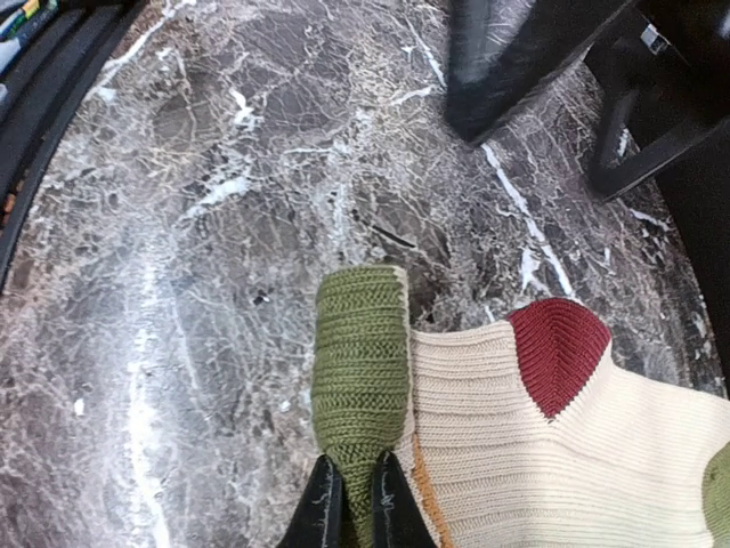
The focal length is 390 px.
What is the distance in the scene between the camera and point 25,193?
0.386 ft

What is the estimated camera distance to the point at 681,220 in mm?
189

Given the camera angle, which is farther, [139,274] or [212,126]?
[212,126]

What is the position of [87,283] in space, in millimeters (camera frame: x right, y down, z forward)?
(-89, 3, 110)

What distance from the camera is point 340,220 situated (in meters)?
0.141

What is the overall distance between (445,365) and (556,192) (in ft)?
0.392

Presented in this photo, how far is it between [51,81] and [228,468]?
8.17 inches

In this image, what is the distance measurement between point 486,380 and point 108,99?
19.9cm

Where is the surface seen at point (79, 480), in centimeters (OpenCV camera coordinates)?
(-7.9, 5.9, 8.2)

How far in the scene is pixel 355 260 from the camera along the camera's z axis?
5.29 inches

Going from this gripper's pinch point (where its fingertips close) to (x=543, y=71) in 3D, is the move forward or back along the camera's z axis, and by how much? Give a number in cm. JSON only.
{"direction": "back", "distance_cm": 2.7}

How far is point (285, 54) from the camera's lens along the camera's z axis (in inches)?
7.30

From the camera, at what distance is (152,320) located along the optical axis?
0.360 ft

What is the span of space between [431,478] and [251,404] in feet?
0.181

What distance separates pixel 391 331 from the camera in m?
0.093

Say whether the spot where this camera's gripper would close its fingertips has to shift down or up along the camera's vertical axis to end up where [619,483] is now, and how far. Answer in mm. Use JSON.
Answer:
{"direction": "down", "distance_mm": 22}

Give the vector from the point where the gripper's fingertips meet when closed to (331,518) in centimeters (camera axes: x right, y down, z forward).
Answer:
(-0.5, -0.5, -2.8)

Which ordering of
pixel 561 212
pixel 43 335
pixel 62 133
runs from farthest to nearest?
pixel 561 212, pixel 62 133, pixel 43 335

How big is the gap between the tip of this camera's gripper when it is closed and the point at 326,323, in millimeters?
40

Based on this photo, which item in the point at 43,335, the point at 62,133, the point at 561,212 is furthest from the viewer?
the point at 561,212

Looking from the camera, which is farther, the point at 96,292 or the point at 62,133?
the point at 62,133

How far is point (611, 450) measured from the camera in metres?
0.109

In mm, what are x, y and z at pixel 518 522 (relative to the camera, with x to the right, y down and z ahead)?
(49, 74, 94)

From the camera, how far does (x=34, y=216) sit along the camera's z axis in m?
0.115

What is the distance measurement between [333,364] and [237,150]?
10.0 centimetres

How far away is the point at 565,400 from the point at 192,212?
0.469 feet

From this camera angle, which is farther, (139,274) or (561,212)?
(561,212)
